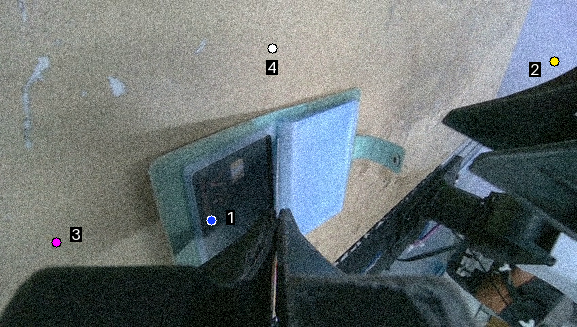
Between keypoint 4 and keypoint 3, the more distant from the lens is keypoint 4.
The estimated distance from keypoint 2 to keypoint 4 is 0.591m.
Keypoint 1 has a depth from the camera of 0.142m.
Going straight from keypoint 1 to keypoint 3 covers 0.060m.
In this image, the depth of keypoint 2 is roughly 0.499m.
